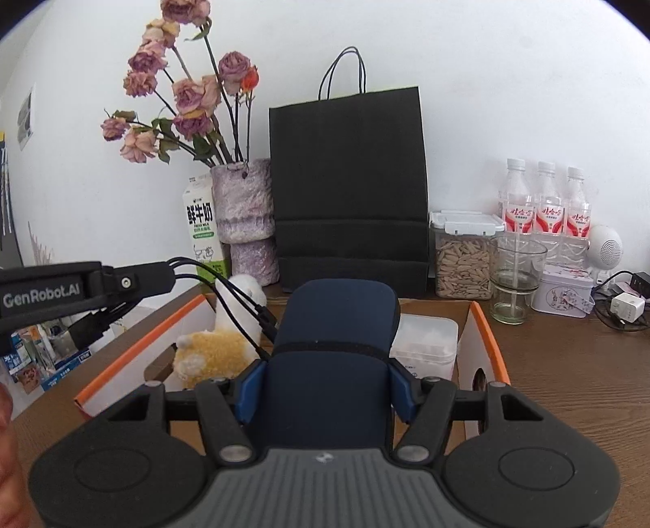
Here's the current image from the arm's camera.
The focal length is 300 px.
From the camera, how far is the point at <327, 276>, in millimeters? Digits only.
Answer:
499
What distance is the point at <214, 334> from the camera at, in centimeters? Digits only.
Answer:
26.5
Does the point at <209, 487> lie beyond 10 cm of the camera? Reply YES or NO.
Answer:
NO
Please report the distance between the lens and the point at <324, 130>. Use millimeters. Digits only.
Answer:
415
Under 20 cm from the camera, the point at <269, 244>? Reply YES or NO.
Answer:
NO
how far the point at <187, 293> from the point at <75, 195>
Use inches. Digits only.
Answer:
34.1
